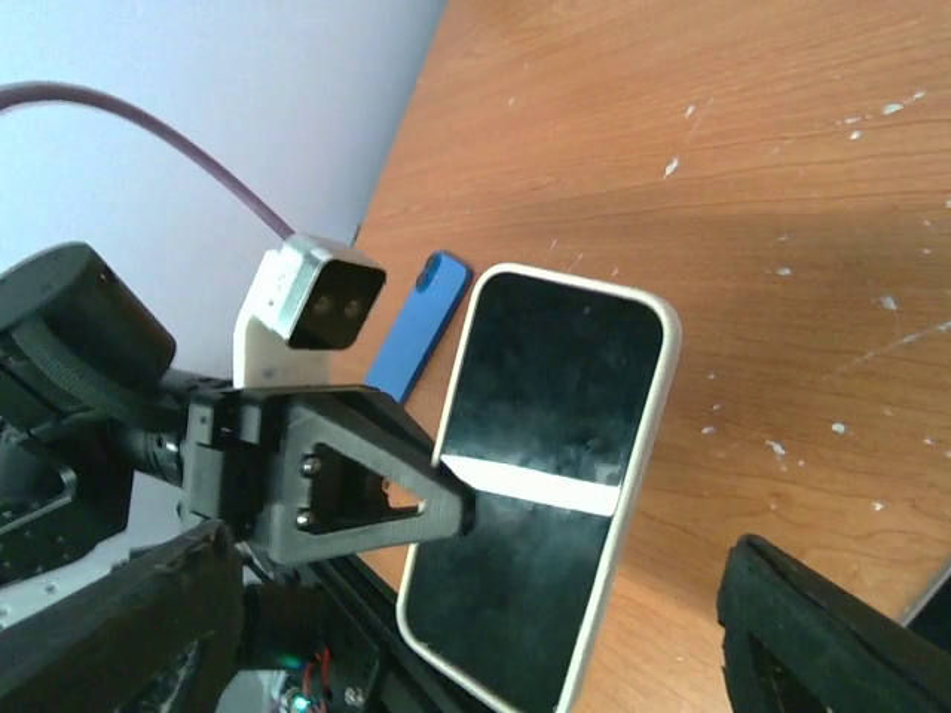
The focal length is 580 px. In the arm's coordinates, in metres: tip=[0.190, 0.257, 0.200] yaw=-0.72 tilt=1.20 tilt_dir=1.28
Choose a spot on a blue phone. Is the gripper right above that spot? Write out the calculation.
Blue phone: pixel (443, 281)
Where the gripper would land: (881, 625)
Offset right in the picture ~ -0.240 m
Offset up in the picture ~ 0.281 m
Picture right, in the arm's axes = (cos(yaw), sin(yaw)) = (cos(-0.72), sin(-0.72)) = (0.752, -0.659)
Picture up, in the arm's axes = (-sin(yaw), cos(yaw)) = (0.659, 0.752)
Move = offset right * picture right + offset up * picture up = -0.240 * (0.752, -0.659) + 0.281 * (0.659, 0.752) = (0.005, 0.369) m
Goal = tip + move = (0.190, 0.257) + (0.005, 0.369) = (0.195, 0.626) m
Distance to move = sqrt(0.005**2 + 0.369**2) = 0.369 m
Lined up (within 0.02 m)? 0.369 >= 0.02, so no
